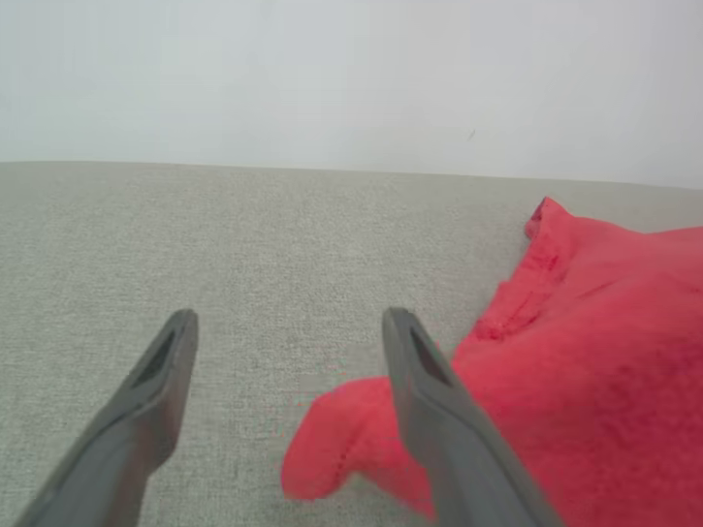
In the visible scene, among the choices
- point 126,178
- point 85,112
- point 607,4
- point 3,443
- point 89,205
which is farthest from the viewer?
point 607,4

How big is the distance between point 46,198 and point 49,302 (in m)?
0.144

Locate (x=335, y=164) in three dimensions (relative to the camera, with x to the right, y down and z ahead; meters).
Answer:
(-0.023, -0.130, 0.632)

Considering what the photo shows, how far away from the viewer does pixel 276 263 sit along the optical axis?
0.940ft

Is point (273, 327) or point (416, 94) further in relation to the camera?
point (416, 94)

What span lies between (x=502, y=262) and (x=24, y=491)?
293mm

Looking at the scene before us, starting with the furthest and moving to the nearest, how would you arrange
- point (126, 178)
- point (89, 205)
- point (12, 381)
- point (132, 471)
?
point (126, 178), point (89, 205), point (12, 381), point (132, 471)

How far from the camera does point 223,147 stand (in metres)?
0.593

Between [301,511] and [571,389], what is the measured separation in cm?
10.5

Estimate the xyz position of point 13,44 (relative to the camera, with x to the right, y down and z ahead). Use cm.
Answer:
(-37.9, -25.1, 49.1)

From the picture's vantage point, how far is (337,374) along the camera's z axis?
8.61 inches

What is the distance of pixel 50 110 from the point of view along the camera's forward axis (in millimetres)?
531

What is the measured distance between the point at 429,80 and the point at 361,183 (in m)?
0.250

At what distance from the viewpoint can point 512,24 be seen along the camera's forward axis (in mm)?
596

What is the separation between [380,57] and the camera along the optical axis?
583mm

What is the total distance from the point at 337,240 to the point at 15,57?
46.8 centimetres

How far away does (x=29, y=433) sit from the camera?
0.554 ft

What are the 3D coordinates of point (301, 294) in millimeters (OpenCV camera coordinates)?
(-28, 18, 263)

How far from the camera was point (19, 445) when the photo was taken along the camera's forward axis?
0.164 m

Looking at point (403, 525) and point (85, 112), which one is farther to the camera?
point (85, 112)

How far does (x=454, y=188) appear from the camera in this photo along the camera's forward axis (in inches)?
17.38

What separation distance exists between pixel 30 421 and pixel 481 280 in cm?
25.4

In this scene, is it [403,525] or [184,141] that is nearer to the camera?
[403,525]
